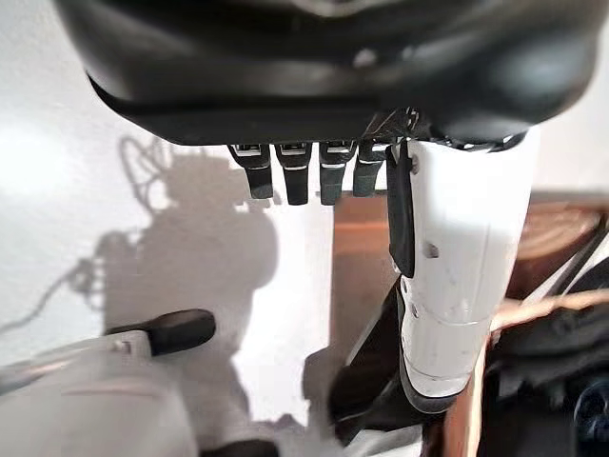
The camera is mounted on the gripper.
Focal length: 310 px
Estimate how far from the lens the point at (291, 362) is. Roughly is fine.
I'd say 576mm.
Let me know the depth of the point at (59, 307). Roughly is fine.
The camera is 475mm from the point at (59, 307).
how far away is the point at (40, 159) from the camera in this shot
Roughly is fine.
It's about 474mm away.
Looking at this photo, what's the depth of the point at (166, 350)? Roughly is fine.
481mm, roughly.
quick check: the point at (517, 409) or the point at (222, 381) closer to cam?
It's the point at (517, 409).
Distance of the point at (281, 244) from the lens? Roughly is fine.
Looks like 584mm.
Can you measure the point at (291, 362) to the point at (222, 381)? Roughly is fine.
Roughly 125mm.
